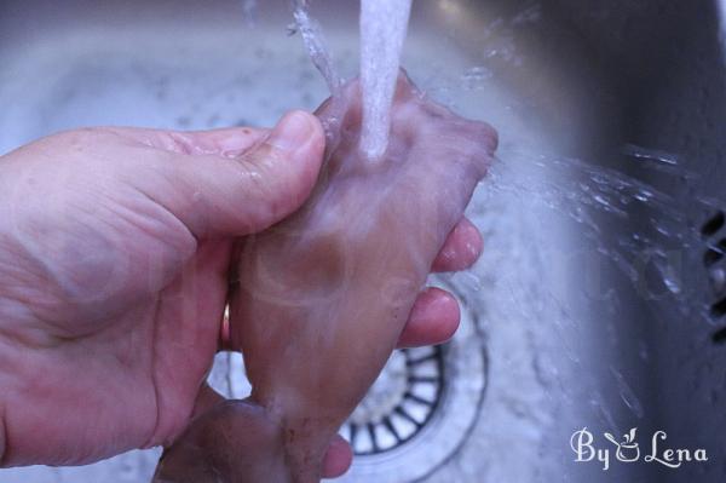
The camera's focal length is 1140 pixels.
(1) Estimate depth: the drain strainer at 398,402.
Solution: Around 0.54 m.
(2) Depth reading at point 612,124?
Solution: Around 0.57 m.
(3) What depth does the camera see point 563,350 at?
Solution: Around 0.56 m.
